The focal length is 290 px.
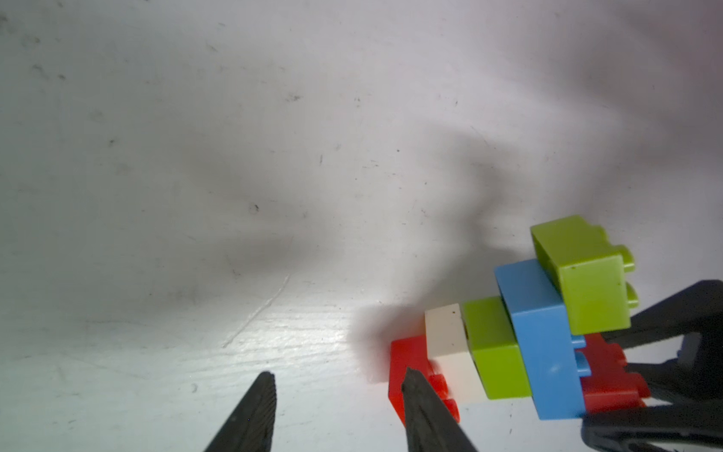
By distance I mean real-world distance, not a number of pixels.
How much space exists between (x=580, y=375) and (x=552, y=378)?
1.4 cm

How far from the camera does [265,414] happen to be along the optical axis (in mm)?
81

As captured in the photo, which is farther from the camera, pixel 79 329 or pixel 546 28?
pixel 546 28

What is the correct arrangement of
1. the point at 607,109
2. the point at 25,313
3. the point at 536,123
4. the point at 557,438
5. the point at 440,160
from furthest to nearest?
the point at 557,438 > the point at 607,109 > the point at 536,123 > the point at 440,160 > the point at 25,313

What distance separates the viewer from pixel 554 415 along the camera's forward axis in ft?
0.45

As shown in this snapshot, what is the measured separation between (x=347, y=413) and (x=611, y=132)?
23.6 centimetres

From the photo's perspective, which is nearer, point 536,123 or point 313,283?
point 313,283

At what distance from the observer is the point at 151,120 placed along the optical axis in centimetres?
10.1

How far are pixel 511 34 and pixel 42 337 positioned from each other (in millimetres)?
244

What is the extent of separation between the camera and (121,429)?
0.11 metres

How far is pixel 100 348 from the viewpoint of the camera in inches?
4.08

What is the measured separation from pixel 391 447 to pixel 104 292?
0.534ft

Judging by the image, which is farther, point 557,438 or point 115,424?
point 557,438

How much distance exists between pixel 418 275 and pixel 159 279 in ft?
0.39

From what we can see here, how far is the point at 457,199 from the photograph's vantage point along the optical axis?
159mm

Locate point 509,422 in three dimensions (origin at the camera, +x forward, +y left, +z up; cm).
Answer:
(20.7, -10.2, -12.7)

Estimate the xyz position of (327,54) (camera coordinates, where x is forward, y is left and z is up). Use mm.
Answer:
(122, 15, 69)

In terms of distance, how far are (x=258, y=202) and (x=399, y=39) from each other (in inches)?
3.72

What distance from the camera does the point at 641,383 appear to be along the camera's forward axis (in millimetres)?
132

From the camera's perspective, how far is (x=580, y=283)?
0.371 feet

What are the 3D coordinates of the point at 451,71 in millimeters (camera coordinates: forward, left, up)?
(146, -44, 72)

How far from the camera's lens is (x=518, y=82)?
164 millimetres

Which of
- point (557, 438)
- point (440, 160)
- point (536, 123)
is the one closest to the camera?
point (440, 160)
